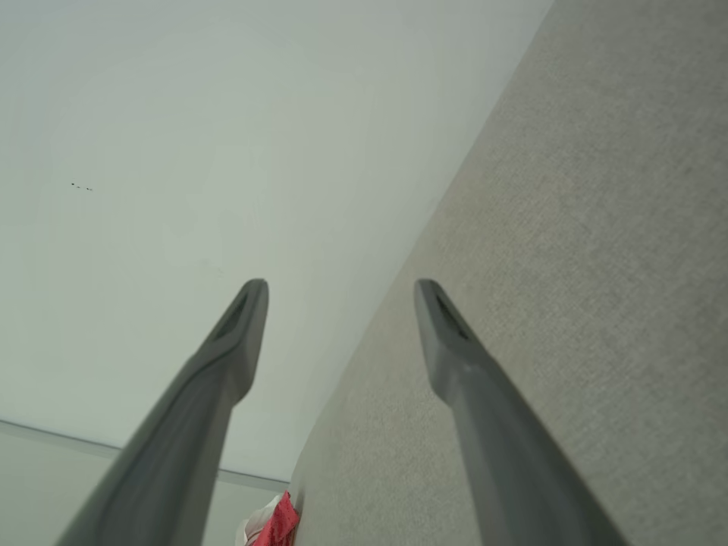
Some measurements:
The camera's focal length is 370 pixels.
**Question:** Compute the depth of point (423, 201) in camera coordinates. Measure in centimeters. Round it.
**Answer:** 62 cm or so.

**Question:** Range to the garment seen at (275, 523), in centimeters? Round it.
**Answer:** I'd say 54 cm.

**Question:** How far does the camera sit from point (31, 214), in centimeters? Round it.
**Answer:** Somewhere near 62 cm.

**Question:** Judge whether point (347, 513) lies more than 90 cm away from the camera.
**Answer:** No

